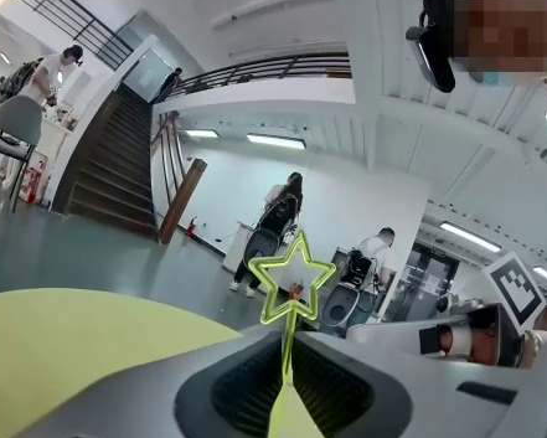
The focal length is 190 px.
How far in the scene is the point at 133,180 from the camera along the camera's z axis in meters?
2.548

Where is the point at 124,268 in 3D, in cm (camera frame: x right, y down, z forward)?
(-119.3, 36.0, 125.7)

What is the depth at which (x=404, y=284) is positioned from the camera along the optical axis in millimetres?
3991

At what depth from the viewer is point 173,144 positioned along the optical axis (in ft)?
10.954

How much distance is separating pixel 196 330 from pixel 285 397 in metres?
0.223

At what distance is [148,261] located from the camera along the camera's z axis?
1637 millimetres

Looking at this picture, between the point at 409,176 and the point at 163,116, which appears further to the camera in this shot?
the point at 163,116

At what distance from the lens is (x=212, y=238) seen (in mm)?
3577

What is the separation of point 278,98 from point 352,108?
0.966m

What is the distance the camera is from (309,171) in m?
3.173

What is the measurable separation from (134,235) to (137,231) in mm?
64

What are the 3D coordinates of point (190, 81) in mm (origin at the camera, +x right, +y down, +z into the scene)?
(-2329, -3881, 4538)

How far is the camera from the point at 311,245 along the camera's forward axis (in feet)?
8.903

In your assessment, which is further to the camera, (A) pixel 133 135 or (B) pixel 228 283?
(A) pixel 133 135

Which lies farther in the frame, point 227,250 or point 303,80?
point 227,250

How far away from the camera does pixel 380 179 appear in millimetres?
2615

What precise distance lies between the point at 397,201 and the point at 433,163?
0.734m

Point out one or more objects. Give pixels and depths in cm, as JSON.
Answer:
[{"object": "yellow-green star stick", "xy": [292, 283], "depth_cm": 269.1}]
